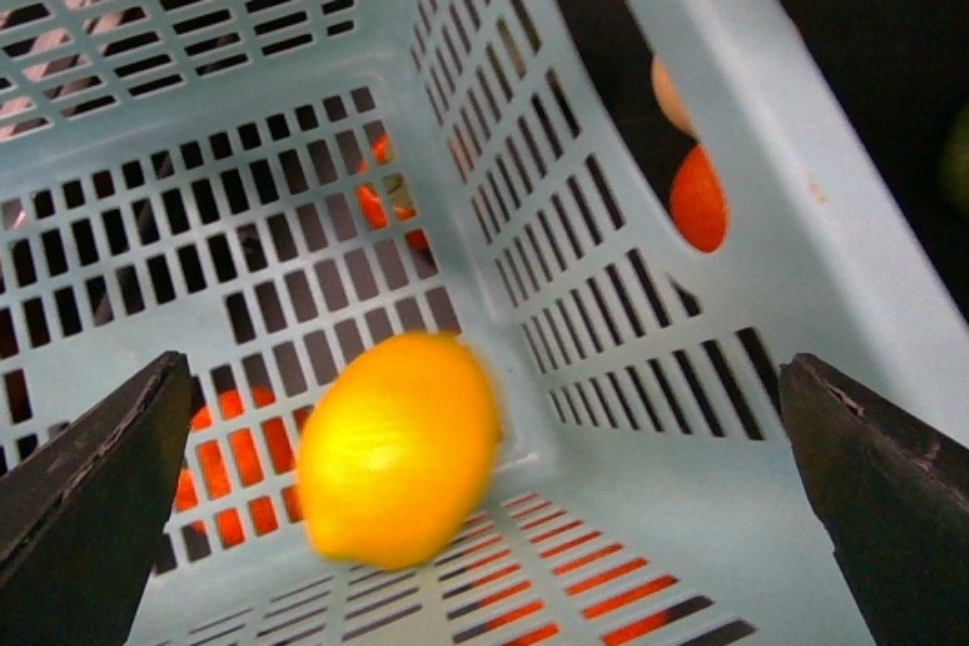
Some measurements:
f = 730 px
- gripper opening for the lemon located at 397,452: 6.9 cm
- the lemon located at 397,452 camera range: 23.4 cm
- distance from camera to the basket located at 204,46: 30.6 cm
